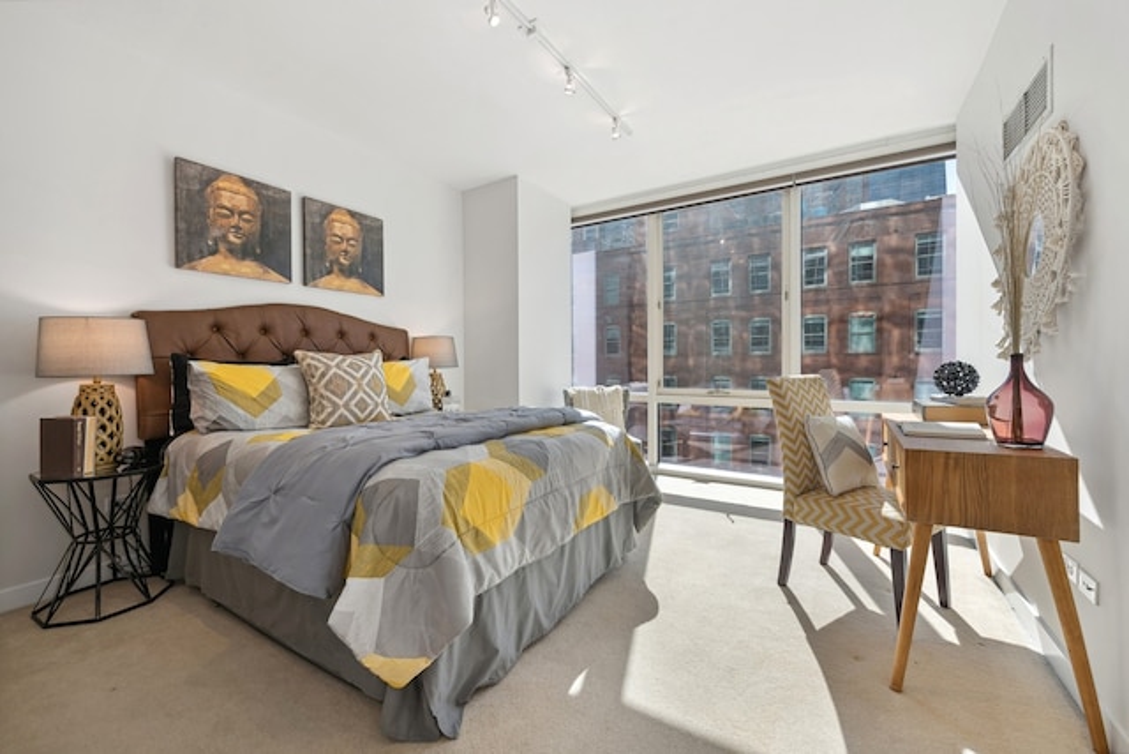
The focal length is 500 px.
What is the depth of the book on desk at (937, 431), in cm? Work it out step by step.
Endpoints: (898, 428), (985, 431)
Real size ≈ 27.7 cm
Size in pixels = sqrt((985 - 898)^2 + (431 - 428)^2) = 87 px
Depth = focal length * real size / size in pixels = 500 * 27.7 / 87 = 159.2 cm
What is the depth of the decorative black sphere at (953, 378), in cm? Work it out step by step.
Endpoints: (932, 378), (980, 378)
Real size ≈ 23.4 cm
Size in pixels = 980 - 932 = 48 px
Depth = focal length * real size / size in pixels = 500 * 23.4 / 48 = 243.8 cm
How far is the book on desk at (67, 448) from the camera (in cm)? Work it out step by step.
Endpoints: (67, 416), (67, 479)
Real size ≈ 23.9 cm
Size in pixels = 479 - 416 = 63 px
Depth = focal length * real size / size in pixels = 500 * 23.9 / 63 = 189.7 cm
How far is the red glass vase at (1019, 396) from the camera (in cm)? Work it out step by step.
Endpoints: (1020, 352), (1020, 448)
Real size ≈ 27.9 cm
Size in pixels = 448 - 352 = 96 px
Depth = focal length * real size / size in pixels = 500 * 27.9 / 96 = 145.3 cm
